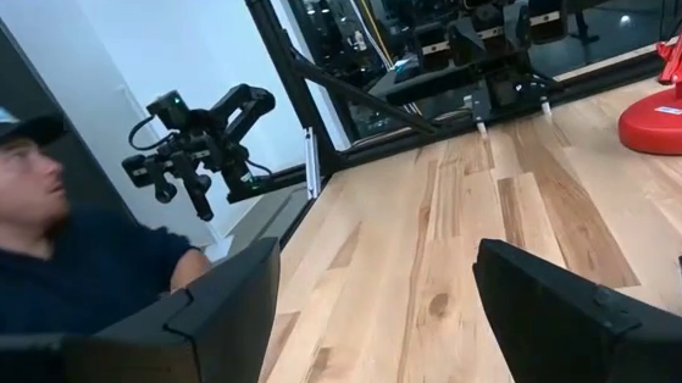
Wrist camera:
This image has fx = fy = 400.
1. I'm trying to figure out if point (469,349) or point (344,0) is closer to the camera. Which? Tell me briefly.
It looks like point (469,349) is nearer.
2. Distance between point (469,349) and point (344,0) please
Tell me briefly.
Somewhere around 9.8 feet.
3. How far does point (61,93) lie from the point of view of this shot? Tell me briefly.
Close to 5.8 feet.
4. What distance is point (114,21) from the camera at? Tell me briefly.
Close to 6.4 feet.
